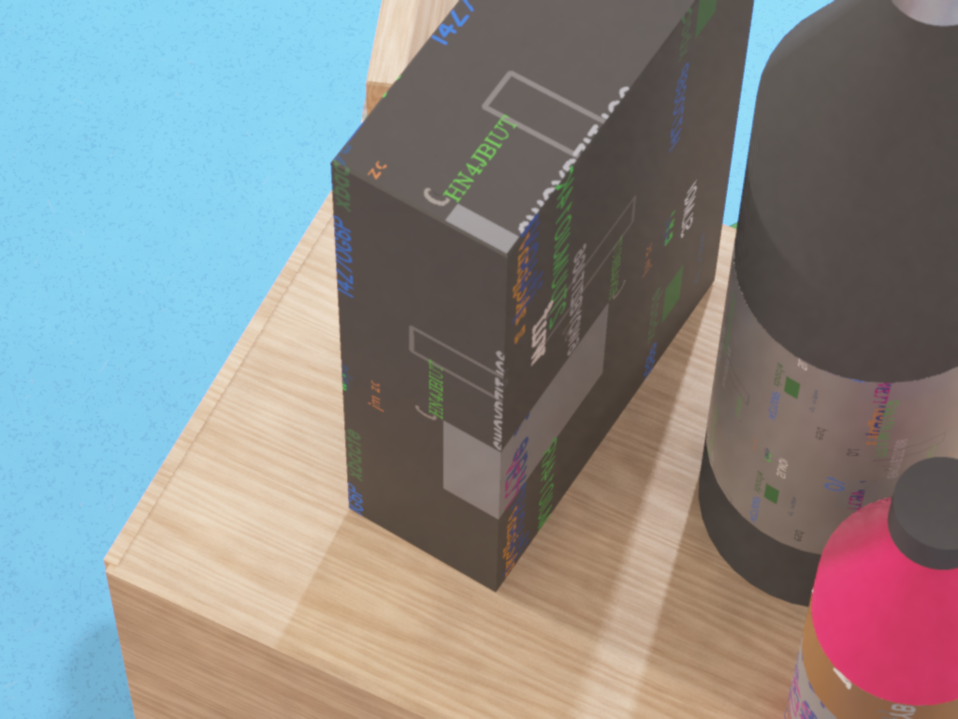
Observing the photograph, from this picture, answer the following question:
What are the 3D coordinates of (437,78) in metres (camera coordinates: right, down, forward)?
(-0.012, -0.082, 0.929)

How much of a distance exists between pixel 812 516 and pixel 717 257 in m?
0.139

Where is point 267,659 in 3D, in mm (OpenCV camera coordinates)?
(-72, 103, 1085)

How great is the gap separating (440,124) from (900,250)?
139 mm

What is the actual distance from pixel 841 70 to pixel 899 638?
0.567ft

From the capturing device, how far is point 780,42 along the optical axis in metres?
0.915

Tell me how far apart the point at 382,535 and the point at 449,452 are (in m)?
0.086

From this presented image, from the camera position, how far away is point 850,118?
2.858 ft

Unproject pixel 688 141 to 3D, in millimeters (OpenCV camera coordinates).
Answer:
(67, -70, 1016)

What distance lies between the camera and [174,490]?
1.104 meters

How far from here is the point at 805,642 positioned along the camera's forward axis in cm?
98.3

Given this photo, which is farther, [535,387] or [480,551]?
[480,551]

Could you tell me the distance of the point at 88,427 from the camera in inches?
64.91

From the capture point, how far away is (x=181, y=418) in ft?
5.420

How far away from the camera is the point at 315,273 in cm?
115.0

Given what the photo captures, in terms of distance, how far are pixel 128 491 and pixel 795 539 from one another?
0.650m

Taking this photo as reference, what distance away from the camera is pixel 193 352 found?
5.486ft

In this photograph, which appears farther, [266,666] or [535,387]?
[266,666]

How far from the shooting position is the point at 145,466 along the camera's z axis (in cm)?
163.7

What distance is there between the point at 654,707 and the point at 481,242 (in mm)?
229
